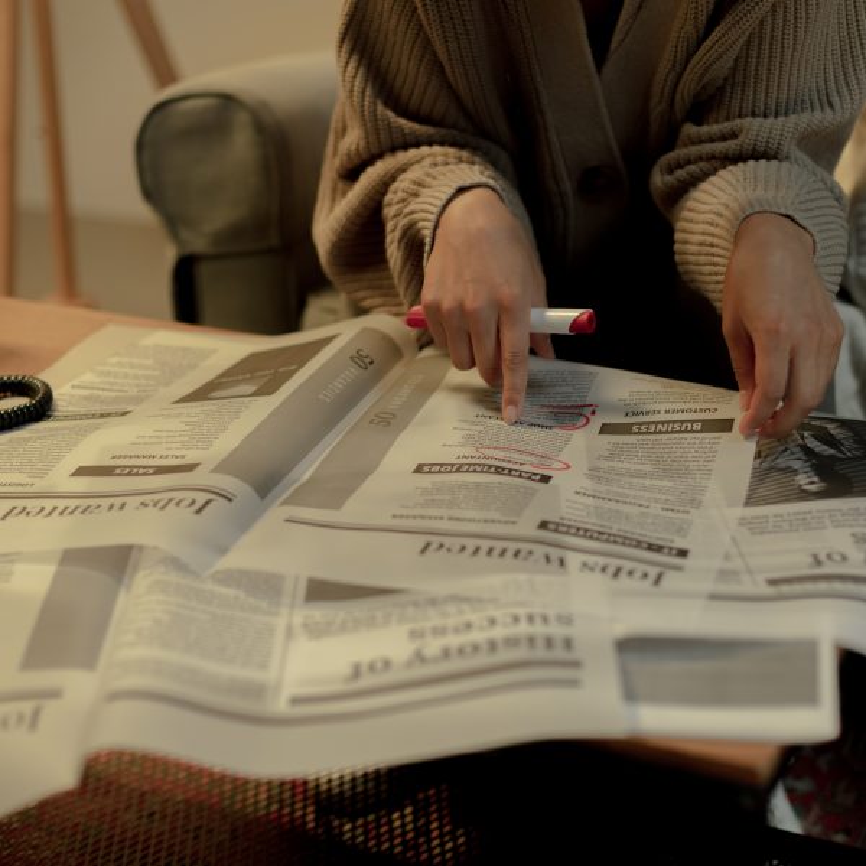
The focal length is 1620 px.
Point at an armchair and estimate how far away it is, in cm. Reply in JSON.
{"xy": [243, 191], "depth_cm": 176.2}
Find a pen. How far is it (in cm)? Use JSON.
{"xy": [536, 319], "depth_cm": 119.2}
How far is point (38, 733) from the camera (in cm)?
87.9
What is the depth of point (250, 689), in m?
0.896
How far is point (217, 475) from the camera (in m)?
1.071
